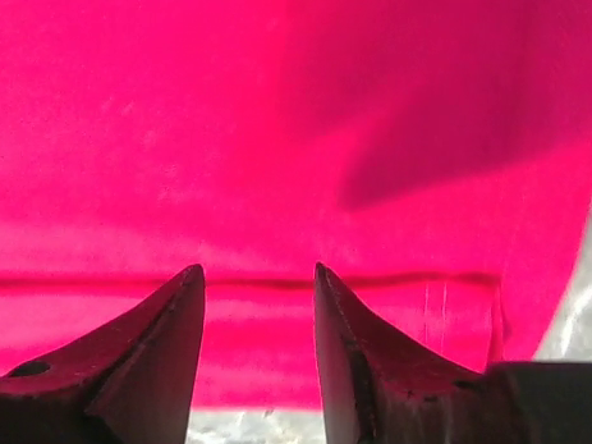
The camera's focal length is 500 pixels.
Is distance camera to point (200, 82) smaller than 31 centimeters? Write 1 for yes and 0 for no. 1
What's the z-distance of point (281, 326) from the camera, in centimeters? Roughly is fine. 21 centimeters.
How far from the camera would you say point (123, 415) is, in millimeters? 73 millimeters.
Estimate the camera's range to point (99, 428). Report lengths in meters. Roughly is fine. 0.06 meters.
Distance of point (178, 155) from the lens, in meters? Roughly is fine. 0.15 meters.
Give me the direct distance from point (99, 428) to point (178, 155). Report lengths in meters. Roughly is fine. 0.10 meters.
